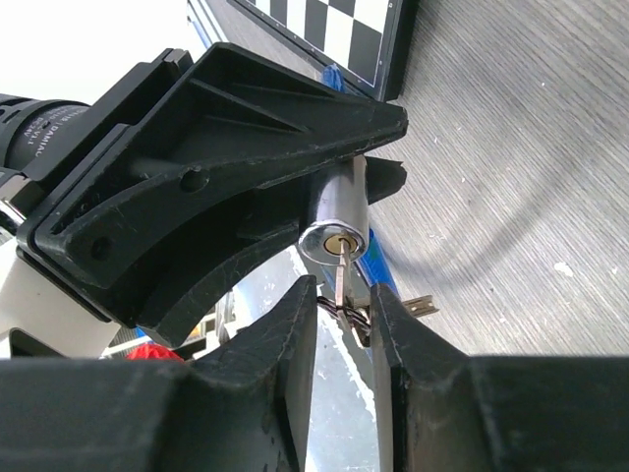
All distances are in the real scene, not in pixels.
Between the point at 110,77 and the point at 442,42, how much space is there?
0.675 metres

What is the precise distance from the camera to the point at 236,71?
17.1 cm

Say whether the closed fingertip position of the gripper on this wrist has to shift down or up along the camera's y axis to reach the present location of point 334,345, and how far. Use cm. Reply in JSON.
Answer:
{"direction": "down", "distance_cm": 11.7}

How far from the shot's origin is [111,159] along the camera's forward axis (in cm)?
13.6

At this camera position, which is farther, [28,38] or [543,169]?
[28,38]

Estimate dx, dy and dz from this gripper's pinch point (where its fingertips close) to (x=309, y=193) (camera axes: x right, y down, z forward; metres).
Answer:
(-0.012, -0.033, 0.012)

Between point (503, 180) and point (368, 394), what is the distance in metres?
0.317

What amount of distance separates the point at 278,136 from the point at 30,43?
69.3 cm

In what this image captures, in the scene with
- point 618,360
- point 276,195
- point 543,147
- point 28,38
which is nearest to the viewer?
point 618,360

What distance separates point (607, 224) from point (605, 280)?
0.029 metres

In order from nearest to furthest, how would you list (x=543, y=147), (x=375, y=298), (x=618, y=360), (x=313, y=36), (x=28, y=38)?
(x=618, y=360) < (x=375, y=298) < (x=543, y=147) < (x=313, y=36) < (x=28, y=38)

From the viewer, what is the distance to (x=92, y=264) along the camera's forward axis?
12.8cm

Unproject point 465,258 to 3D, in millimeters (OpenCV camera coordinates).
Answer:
(104, 15, 285)

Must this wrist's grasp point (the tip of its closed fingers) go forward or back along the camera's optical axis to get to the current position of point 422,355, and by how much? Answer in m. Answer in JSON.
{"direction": "back", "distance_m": 0.071}

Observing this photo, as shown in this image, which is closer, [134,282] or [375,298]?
[375,298]

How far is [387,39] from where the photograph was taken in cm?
27.2

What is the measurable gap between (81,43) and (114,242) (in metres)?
0.706

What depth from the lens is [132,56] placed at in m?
0.745

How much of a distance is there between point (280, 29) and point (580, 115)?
0.965 ft

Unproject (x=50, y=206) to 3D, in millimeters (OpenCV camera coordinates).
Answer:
(-75, -9, 128)

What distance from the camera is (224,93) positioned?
6.22 inches

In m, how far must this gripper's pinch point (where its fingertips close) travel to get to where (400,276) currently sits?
0.222

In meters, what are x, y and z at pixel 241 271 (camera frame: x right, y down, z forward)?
(-0.030, 0.015, 0.181)

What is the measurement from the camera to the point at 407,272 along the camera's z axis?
0.352m

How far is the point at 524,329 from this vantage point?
10.00 inches

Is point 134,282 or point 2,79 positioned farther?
point 2,79

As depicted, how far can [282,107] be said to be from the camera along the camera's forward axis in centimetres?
16.6
